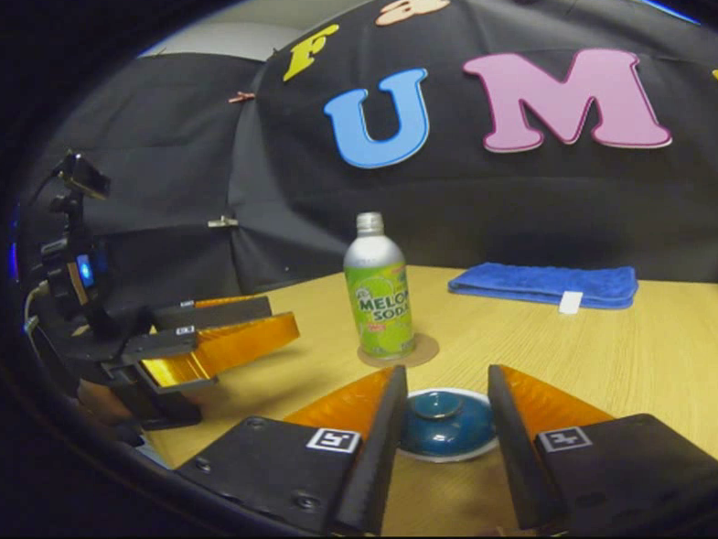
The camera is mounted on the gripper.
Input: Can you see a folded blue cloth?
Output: yes
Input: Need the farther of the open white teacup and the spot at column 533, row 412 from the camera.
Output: no open white teacup in this image
